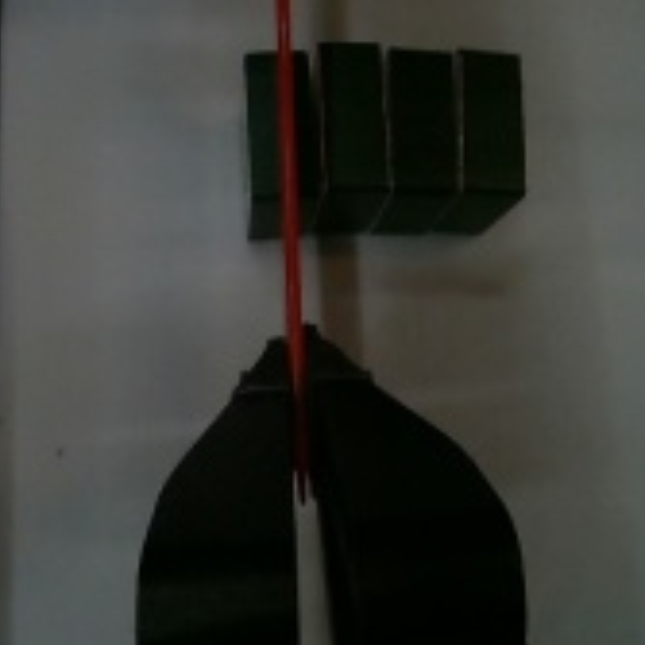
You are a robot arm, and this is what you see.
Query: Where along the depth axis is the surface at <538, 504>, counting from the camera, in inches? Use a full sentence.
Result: The distance from the camera to the surface at <538, 504> is 8.1 inches.
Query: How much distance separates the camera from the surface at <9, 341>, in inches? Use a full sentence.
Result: The surface at <9, 341> lies at roughly 7.3 inches from the camera.
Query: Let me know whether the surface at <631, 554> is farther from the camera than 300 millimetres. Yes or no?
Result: No
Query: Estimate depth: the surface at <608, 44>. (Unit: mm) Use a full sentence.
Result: From where the picture was taken, the surface at <608, 44> is about 229 millimetres away.
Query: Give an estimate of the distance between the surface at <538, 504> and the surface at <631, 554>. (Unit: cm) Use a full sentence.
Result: Between the surface at <538, 504> and the surface at <631, 554>, the distance is 3.4 centimetres.
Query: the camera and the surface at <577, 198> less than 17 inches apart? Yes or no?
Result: Yes
